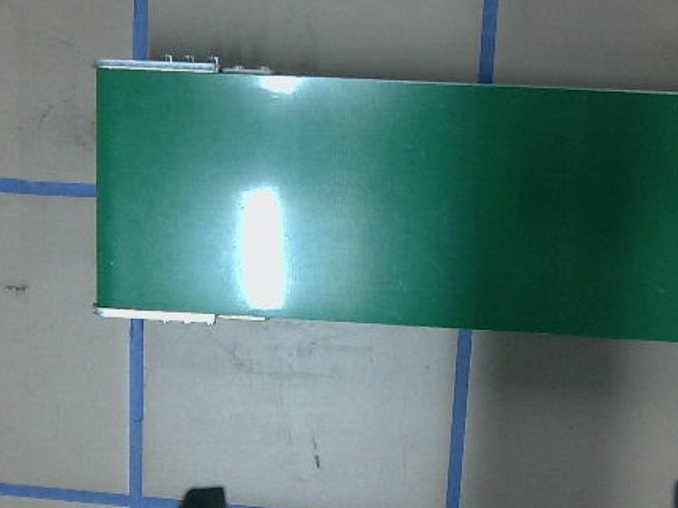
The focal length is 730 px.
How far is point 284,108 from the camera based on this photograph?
439 millimetres

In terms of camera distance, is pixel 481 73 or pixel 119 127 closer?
pixel 119 127

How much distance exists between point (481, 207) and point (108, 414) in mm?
328

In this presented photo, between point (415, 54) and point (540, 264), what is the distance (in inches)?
6.76

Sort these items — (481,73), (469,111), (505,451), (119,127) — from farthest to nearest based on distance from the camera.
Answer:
(505,451) → (481,73) → (119,127) → (469,111)

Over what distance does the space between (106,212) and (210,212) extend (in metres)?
0.066

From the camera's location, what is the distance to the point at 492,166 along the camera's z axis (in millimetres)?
427

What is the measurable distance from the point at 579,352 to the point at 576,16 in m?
0.234

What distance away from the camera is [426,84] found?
0.425 meters

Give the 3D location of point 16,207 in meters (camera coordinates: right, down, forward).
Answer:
(-0.235, -0.034, 0.551)

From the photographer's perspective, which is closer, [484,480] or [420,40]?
[420,40]

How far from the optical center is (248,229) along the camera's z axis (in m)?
0.454

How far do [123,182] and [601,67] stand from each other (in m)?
0.322

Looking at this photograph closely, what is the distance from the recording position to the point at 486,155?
427 millimetres

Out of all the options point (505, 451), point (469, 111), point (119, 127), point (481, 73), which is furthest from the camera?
point (505, 451)

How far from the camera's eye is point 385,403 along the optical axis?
538 millimetres

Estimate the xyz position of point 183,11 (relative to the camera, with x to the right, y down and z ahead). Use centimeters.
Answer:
(-10.8, -16.9, 51.3)

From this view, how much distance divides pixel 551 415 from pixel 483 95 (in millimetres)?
244

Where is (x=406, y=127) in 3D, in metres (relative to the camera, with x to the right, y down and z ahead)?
(0.040, -0.076, 0.431)

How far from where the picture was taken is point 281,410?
55.0 centimetres

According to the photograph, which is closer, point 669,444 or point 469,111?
point 469,111

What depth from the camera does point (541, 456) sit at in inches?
20.83

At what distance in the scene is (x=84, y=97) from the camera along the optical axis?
53.1 centimetres
